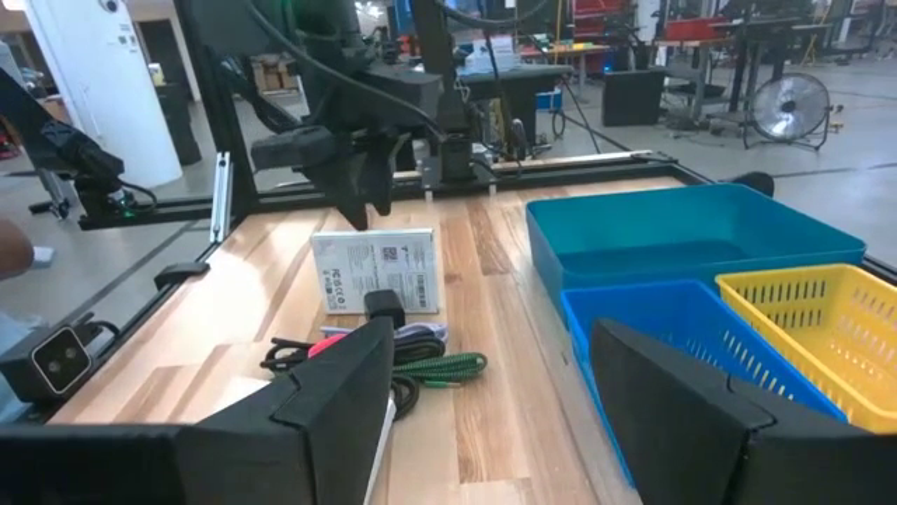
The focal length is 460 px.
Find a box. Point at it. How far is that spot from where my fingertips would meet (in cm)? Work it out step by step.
Where the fingertips would meet: pixel (496, 333), depth ≈ 10.9 cm
Box: pixel (369, 261), depth ≈ 43.7 cm
Ahead = object depth - fingertip depth = 43.7 - 10.9 = 32.8 cm
Right of the fingertips ≈ -9.0 cm
Down from the fingertips ≈ -1.3 cm
Total distance = √(ahead² + right² + down²) = √(32.8² + (-9.0)² + (-1.3)²) = 34.0 cm
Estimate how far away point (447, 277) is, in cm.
52.1
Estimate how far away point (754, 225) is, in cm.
50.1
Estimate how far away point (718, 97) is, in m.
4.09
